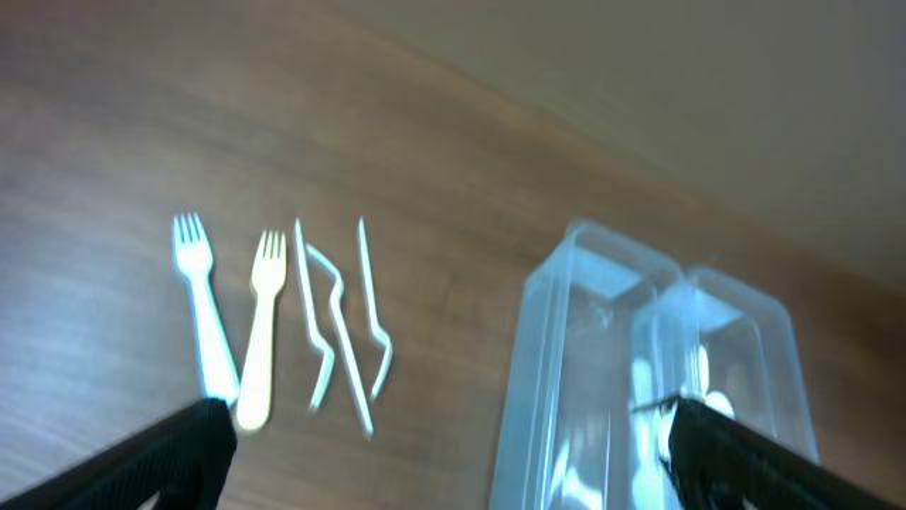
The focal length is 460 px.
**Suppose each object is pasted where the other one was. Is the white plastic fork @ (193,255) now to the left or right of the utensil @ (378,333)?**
Right

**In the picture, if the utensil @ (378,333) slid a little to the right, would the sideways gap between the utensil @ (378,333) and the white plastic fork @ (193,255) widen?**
Yes

